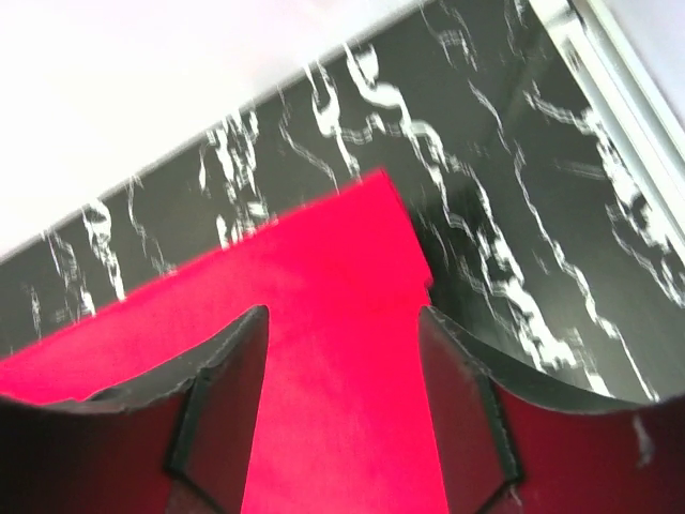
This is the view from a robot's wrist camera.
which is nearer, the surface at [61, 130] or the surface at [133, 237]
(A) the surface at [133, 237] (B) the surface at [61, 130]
(B) the surface at [61, 130]
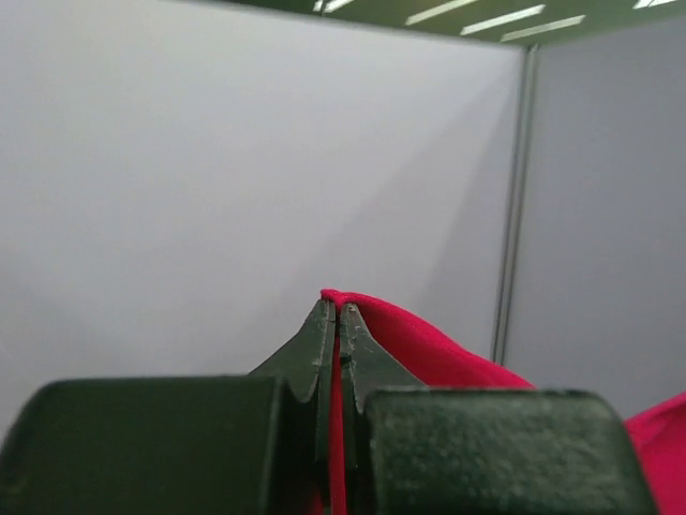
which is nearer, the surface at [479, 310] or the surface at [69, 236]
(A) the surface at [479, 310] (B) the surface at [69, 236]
(B) the surface at [69, 236]
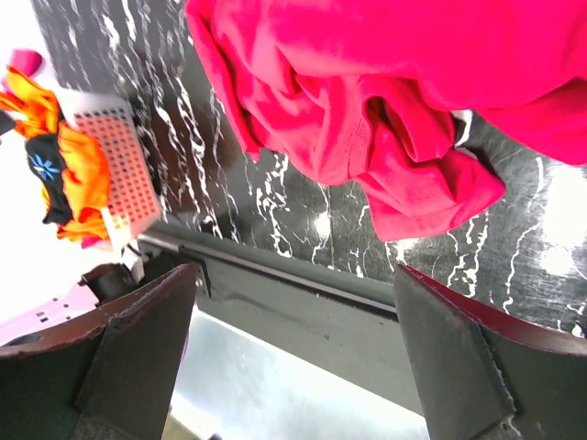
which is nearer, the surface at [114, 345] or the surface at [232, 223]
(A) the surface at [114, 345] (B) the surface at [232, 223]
(A) the surface at [114, 345]
